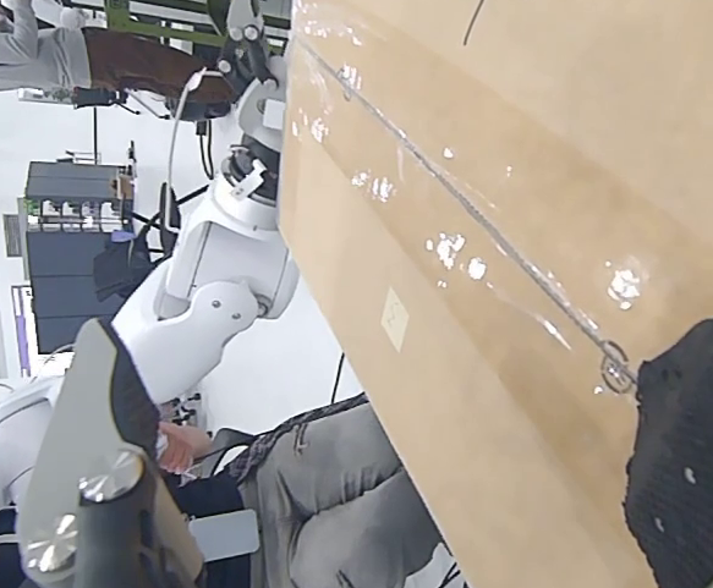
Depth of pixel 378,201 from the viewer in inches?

8.8 inches

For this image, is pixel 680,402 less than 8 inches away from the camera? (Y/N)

Y

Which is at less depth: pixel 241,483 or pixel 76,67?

pixel 241,483

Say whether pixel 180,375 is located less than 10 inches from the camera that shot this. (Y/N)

N

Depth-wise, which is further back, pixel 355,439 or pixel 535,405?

pixel 355,439

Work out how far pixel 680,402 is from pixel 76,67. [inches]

113.0 inches

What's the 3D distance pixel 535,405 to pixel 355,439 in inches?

33.6 inches

